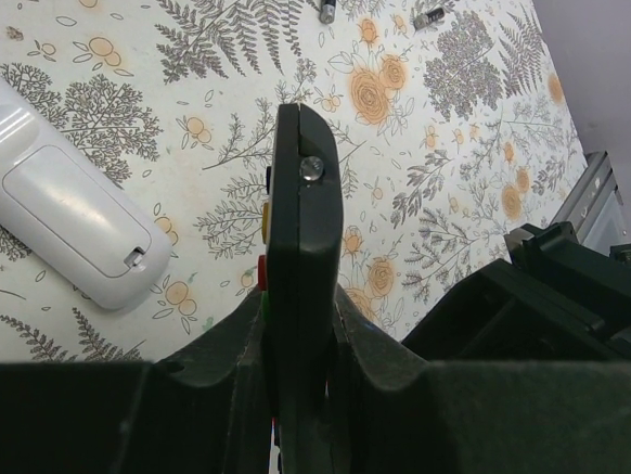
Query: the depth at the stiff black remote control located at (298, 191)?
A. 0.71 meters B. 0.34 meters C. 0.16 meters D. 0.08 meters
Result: D.
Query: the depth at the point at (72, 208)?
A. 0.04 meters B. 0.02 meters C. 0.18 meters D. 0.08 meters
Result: C.
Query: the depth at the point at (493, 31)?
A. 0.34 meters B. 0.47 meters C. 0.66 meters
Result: B.
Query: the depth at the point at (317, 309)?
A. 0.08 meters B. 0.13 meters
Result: A.
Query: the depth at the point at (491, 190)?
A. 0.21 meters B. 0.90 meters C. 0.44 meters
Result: C.
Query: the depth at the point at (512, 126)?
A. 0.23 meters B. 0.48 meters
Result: B.
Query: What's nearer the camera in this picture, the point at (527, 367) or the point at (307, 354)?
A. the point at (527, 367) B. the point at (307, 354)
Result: A.
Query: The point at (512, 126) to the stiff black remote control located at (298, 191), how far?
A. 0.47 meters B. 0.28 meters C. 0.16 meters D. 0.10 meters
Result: A.
